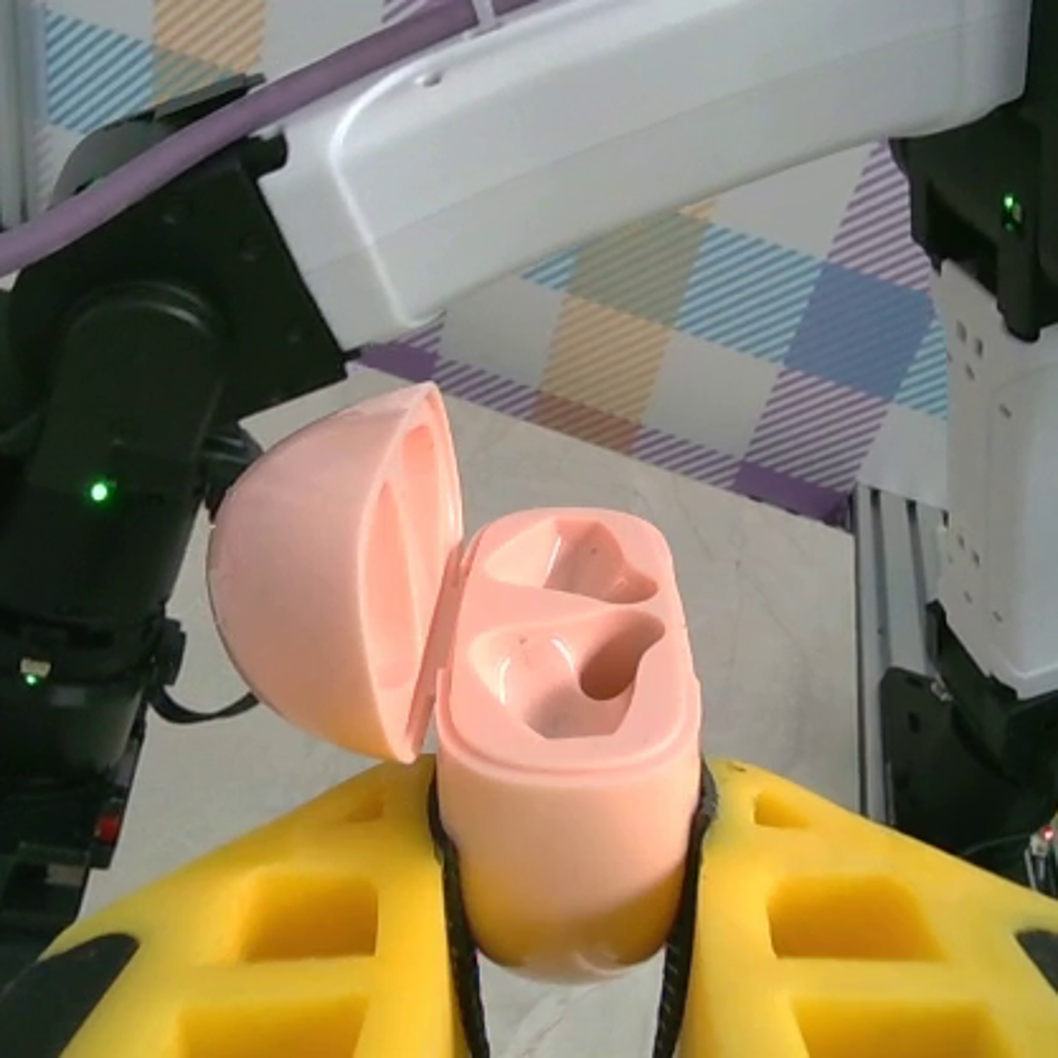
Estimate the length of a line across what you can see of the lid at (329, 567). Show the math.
Physical span ≈ 2.8 cm
Endpoints: (301, 726), (359, 404)
Apparent span = √((359 − 301)² + (726 − 404)²) = 327 px
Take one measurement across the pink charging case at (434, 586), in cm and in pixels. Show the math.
Physical span ≈ 4.5 cm
Endpoints: (300, 434), (681, 866)
Apparent span = √((681 − 300)² + (866 − 434)²) = 576 px
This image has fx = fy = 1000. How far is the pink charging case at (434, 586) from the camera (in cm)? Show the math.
Depth = focal length × physical span / apparent span = 1000 × 4.5 / 576 = 7.8 cm
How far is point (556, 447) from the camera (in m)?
0.725
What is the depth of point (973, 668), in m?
0.437
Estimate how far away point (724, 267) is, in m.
0.732
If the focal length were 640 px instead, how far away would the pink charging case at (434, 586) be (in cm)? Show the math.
Depth = focal length × physical span / apparent span = 640 × 4.5 / 576 = 5.0 cm
